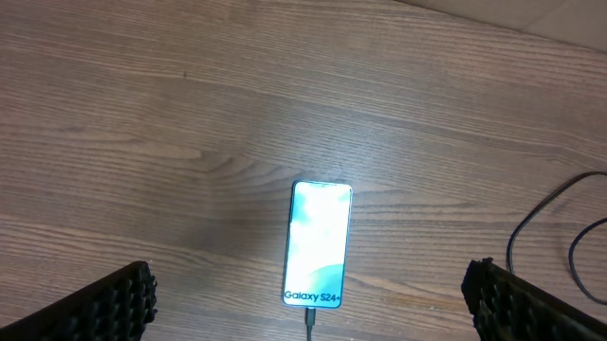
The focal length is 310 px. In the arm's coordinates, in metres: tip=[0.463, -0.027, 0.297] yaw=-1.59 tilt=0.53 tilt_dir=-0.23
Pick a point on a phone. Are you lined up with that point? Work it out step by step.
Phone: at (321, 203)
Spot straight below the gripper: (274, 211)
Offset right in the picture: about 0.058 m
Offset up in the picture: about 0.010 m
Picture right, in the arm's axes = (cos(yaw), sin(yaw)) = (cos(-1.59), sin(-1.59)) = (-0.019, -1.000)
Picture up, in the arm's axes = (-sin(yaw), cos(yaw)) = (1.000, -0.019)
Move = offset right * picture right + offset up * picture up = 0.058 * (-0.019, -1.000) + 0.010 * (1.000, -0.019) = (0.009, -0.058) m
Target = tip + move = (0.463, -0.027) + (0.009, -0.058) = (0.472, -0.085) m
Distance to move = sqrt(0.009^2 + (-0.058)^2) = 0.059 m
Lined up (within 0.02 m)? 0.059 >= 0.02, so no
